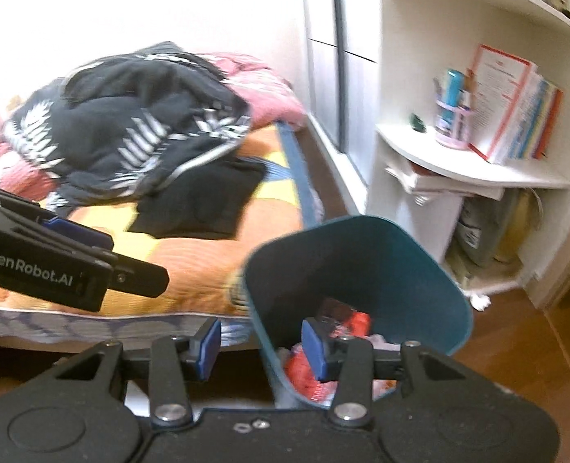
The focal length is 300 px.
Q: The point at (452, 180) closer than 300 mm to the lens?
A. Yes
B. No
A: B. No
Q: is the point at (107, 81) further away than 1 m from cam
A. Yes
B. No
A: B. No
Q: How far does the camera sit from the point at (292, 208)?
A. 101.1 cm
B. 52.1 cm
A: B. 52.1 cm
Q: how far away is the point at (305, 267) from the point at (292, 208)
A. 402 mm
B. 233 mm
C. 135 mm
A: C. 135 mm
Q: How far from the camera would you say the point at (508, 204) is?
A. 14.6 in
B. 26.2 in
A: B. 26.2 in
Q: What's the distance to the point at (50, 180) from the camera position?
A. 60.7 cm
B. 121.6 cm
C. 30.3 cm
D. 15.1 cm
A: A. 60.7 cm
